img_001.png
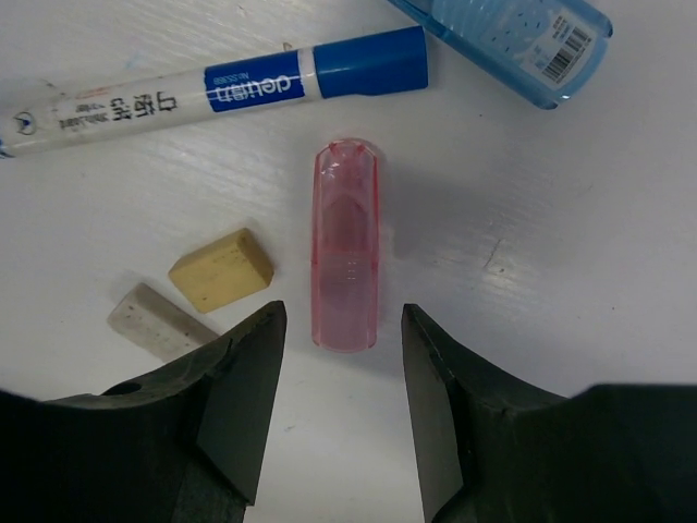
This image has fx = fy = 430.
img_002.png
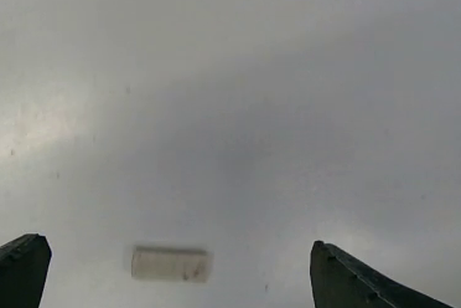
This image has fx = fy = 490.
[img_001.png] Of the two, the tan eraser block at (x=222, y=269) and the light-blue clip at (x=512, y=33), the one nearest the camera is the light-blue clip.
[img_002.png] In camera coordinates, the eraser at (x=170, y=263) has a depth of 0.346m.
